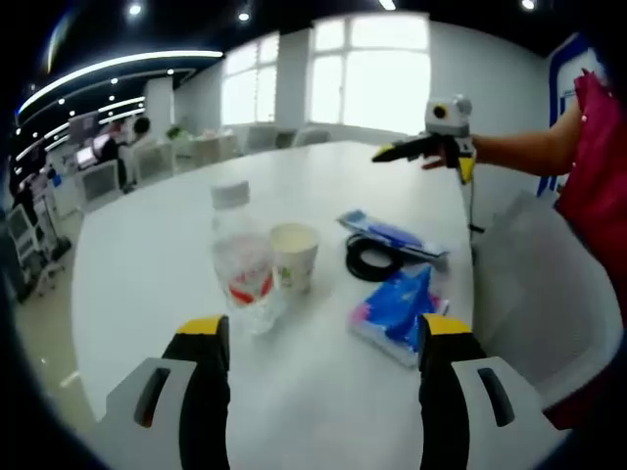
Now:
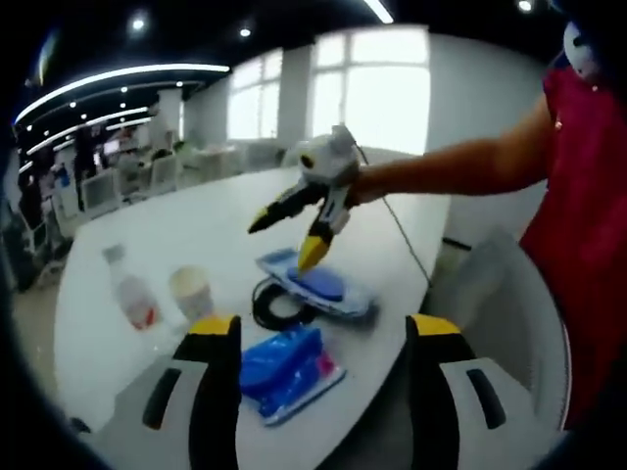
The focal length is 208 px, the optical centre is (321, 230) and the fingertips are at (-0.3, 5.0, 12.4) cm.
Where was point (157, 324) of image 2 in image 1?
[270, 293]
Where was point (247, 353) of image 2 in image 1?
[370, 301]
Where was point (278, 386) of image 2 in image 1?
[413, 323]
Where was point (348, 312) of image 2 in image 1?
[437, 255]
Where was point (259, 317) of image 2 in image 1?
[356, 271]
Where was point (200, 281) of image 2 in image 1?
[311, 234]
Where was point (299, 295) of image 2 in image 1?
[394, 243]
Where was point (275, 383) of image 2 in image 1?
[411, 321]
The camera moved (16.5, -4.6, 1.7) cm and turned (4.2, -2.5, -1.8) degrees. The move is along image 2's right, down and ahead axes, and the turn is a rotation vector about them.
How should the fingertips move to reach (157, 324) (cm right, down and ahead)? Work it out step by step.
Match in image 1: (270, 293)
Lens distortion: too large to triangulate
Depth: about 18.3 cm
Right of the camera: about -21.1 cm
Down from the camera: about 12.1 cm
From the fingertips = (right, down, depth) - fingertips = (-21.1, 12.1, 18.3) - (-0.3, 5.0, 12.4) = (-20.8, 7.1, 5.9) cm
Is that point where the fingertips would close? no
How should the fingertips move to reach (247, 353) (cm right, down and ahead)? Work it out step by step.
Match in image 1: (370, 301)
Lens distortion: too large to triangulate
Depth: about 22.4 cm
Right of the camera: about -9.7 cm
Down from the camera: about 16.2 cm
From the fingertips = (right, down, depth) - fingertips = (-9.7, 16.2, 22.4) - (-0.3, 5.0, 12.4) = (-9.4, 11.2, 10.0) cm
Is that point where the fingertips would close? no
